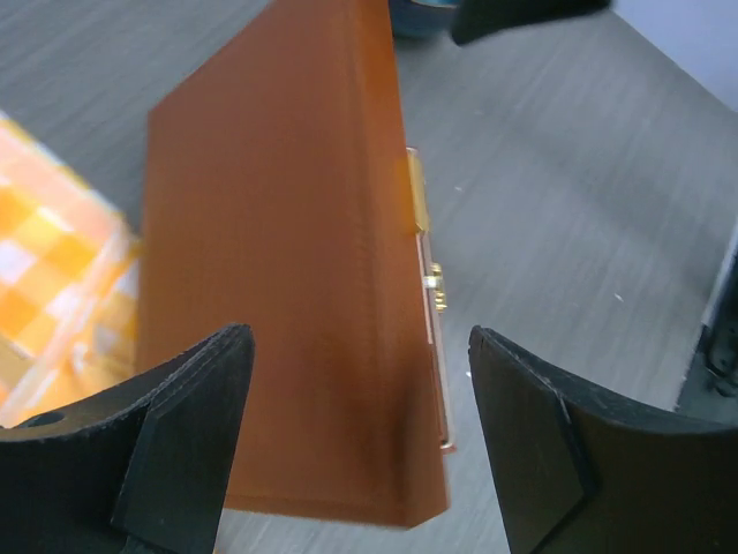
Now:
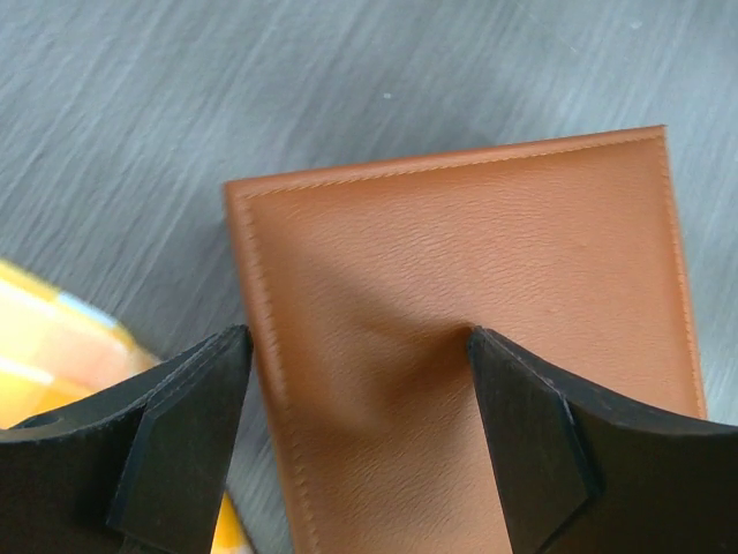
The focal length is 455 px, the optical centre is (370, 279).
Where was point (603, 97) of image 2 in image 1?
[449, 148]
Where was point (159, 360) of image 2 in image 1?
[132, 237]
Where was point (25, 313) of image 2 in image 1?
[66, 194]
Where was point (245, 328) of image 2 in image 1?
on the gripper
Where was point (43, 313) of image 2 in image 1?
[75, 196]
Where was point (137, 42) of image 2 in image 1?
[165, 81]
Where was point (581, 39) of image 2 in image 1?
[435, 115]
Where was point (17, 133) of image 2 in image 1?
[91, 112]
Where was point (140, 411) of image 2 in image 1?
on the gripper
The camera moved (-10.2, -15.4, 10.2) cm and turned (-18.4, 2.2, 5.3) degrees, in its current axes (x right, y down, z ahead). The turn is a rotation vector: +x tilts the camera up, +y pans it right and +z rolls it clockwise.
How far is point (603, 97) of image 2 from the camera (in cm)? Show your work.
Same point in image 1: (449, 148)
Lens distortion: small
Without the rotation = (449, 148) rotated by (18.4, -2.2, -5.3) degrees = (421, -39)
Disparity in x = 421 - 603 = -182 px
Pixels from centre = 421 - 370 = 51 px
Depth = (focal length · move right - pixels from centre · move ahead) / disparity = (455 · (-10.2) - 51 · 10.2) / (-182) = (-4641 - 520.2) / (-182) = -5161.2 / (-182) = 28.4 cm
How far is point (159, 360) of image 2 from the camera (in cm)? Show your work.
Same point in image 1: (132, 237)
Lens distortion: small
Without the rotation = (132, 237) rotated by (18.4, -2.2, -5.3) degrees = (79, 103)
Disparity in y = 103 - 360 = -257 px
Pixels from centre = 103 - 279 = -176 px
Depth = (focal length · move down - pixels from centre · move ahead) / disparity = (455 · (-15.4) - (-176) · 10.2) / (-257) = (-7007 - (-1795.2)) / (-257) = -5211.8 / (-257) = 20.3 cm
